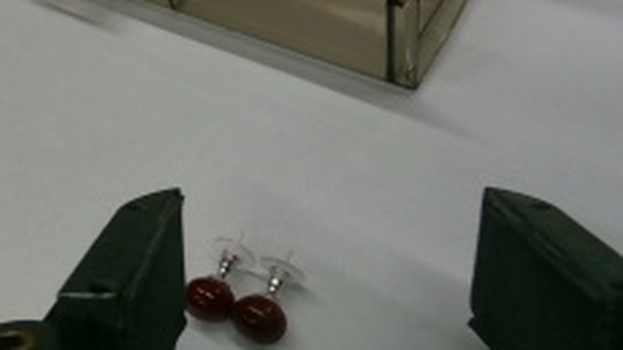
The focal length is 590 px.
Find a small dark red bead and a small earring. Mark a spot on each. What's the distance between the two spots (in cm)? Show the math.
Small dark red bead: pixel (255, 313), depth: about 11.9 cm
Small earring: pixel (209, 291), depth: about 12.2 cm
Gap in the image plane: about 1.0 cm
Depth gap = 12.2 - 11.9 = 0.3 cm
Distance = sqrt(gap in the image plane^2 + depth gap^2) = sqrt(1.0^2 + 0.3^2) = 1.0 cm
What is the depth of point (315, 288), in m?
0.13
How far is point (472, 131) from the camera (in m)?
0.14
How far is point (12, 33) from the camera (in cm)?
18.9
